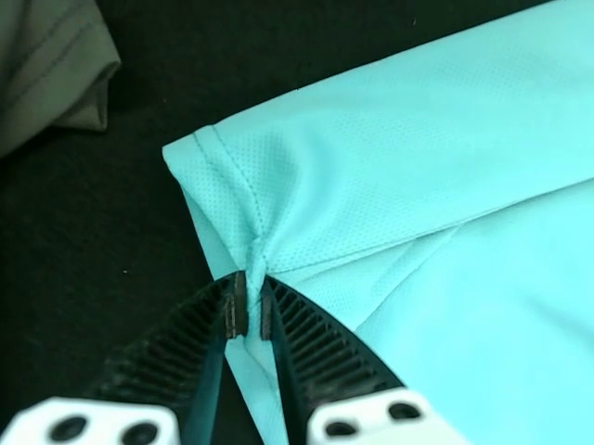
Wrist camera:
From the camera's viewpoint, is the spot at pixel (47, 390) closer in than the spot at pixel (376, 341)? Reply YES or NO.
NO.
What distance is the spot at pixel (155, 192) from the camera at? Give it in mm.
181
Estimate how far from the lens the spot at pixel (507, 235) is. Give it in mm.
171
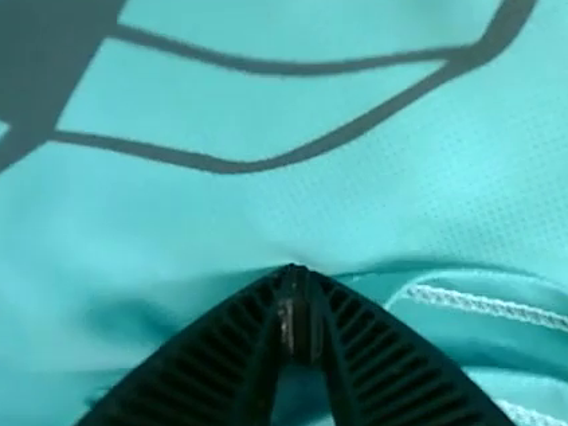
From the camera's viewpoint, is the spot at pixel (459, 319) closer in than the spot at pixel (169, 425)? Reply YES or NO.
NO.
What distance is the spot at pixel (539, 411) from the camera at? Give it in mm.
134
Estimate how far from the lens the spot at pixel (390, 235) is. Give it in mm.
124
